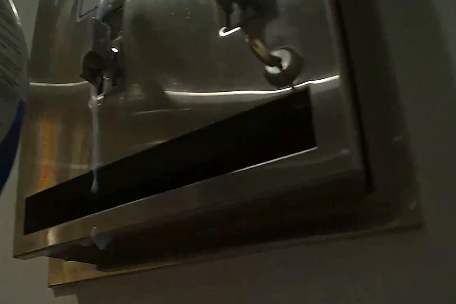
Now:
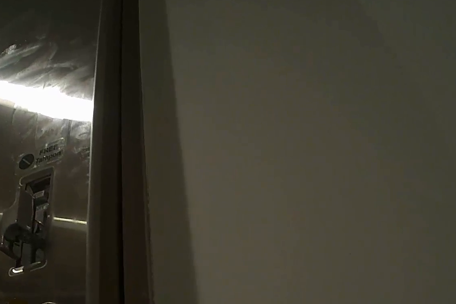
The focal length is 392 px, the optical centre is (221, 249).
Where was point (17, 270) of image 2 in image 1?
[227, 31]
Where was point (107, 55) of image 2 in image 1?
out of view
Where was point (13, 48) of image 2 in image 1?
out of view
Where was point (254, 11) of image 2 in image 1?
out of view
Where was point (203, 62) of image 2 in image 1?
out of view
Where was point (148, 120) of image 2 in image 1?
out of view
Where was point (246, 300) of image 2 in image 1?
out of view
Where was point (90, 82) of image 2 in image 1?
out of view
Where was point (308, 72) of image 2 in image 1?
out of view
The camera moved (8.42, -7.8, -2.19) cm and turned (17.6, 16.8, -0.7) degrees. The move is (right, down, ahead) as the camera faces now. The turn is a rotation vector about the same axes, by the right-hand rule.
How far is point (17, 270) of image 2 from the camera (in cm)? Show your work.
In image 1: (227, 31)
Lens distortion: too large to triangulate
Estimated depth ≈ 28.4 cm
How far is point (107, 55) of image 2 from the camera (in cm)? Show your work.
In image 1: out of view, so can't triangulate
Estimated depth ≈ 38.2 cm
